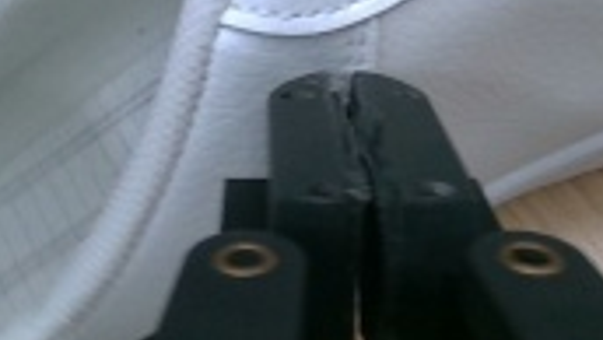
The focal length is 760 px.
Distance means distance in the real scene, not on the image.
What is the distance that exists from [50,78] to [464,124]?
0.239 ft

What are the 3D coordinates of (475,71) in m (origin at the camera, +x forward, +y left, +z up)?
(0.123, -0.028, 0.016)

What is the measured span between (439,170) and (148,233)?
0.04m

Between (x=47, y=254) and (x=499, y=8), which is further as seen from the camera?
(x=47, y=254)

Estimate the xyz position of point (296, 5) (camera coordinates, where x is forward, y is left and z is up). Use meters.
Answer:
(0.109, 0.001, 0.024)

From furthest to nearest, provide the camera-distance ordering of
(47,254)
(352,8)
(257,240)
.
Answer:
1. (47,254)
2. (352,8)
3. (257,240)

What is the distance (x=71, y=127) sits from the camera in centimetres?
14.2

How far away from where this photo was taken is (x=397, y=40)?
110 millimetres

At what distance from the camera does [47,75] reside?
13.4cm

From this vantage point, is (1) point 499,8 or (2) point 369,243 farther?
(1) point 499,8

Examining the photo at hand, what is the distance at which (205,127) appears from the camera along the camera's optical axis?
9.6cm

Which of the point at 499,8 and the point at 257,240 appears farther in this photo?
the point at 499,8

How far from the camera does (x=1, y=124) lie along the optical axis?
0.14 m

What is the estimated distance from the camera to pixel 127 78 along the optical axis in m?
0.14

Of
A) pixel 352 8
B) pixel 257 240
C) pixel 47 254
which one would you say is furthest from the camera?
pixel 47 254

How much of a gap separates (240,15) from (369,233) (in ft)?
0.12

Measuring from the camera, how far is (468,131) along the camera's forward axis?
12.2cm

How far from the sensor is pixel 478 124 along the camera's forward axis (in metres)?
0.13

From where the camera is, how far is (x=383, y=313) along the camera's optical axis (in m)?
0.08

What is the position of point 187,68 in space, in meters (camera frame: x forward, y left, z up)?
(0.092, 0.014, 0.012)

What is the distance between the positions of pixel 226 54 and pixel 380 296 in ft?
0.12

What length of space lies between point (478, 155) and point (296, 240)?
0.178 ft
